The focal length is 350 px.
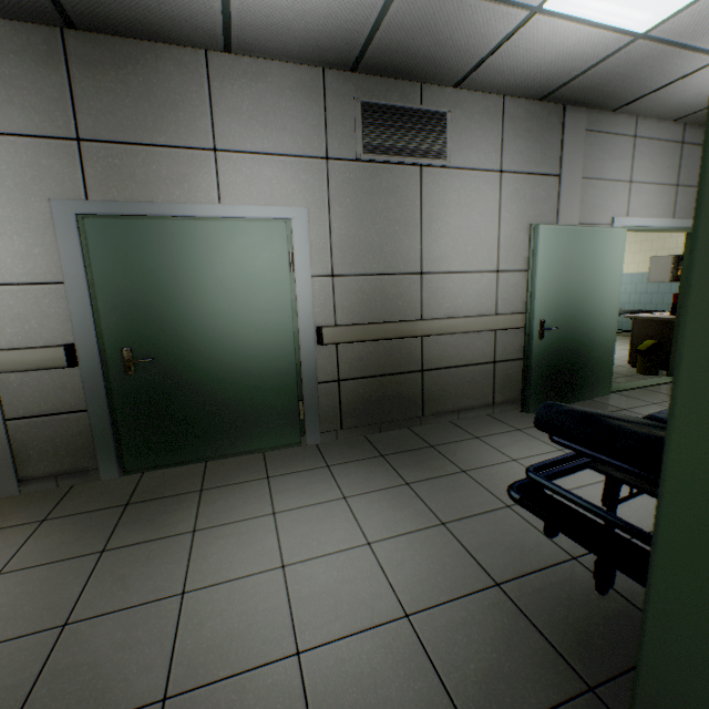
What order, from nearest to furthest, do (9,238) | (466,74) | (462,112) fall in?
(9,238) → (466,74) → (462,112)

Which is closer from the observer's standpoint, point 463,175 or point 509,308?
point 463,175

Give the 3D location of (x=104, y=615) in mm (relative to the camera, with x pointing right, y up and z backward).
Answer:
(-1188, -1240, -1686)

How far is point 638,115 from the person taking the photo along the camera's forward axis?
13.2ft

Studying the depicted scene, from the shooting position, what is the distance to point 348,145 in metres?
3.13

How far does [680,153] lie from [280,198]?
16.3 feet

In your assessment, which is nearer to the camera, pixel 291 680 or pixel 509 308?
pixel 291 680

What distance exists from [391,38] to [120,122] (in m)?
2.10

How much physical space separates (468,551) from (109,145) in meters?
3.66

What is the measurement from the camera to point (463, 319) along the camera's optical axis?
12.3 feet

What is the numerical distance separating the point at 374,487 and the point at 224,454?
4.77 feet

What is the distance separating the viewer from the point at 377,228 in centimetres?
334

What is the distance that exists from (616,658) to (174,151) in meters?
3.93

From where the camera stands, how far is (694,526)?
39 cm

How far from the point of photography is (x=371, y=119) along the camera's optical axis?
3.15 meters

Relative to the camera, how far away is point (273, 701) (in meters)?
1.30

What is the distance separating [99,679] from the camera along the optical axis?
4.60 ft

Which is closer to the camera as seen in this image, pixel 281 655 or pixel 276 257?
pixel 281 655

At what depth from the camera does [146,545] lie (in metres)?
2.15

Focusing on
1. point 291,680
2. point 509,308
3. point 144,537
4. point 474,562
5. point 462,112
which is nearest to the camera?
point 291,680

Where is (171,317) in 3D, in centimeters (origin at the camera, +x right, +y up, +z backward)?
(-150, 30, -291)

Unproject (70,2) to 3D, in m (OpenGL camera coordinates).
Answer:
(-1.76, 2.18, -2.20)

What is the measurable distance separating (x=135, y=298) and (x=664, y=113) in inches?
229
